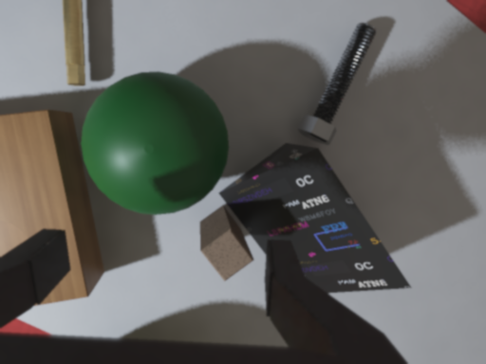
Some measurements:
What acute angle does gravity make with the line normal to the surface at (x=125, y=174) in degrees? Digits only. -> 24
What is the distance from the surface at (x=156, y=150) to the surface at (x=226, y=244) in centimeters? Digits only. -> 5.4
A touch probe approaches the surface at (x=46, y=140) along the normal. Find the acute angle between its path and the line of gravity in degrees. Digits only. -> 0
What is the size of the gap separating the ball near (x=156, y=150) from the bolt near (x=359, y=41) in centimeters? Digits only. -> 4.6
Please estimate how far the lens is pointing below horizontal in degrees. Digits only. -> 79
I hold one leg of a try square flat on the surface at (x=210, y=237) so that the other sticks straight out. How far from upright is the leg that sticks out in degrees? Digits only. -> 89
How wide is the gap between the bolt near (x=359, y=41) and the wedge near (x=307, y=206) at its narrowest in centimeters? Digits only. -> 0.9
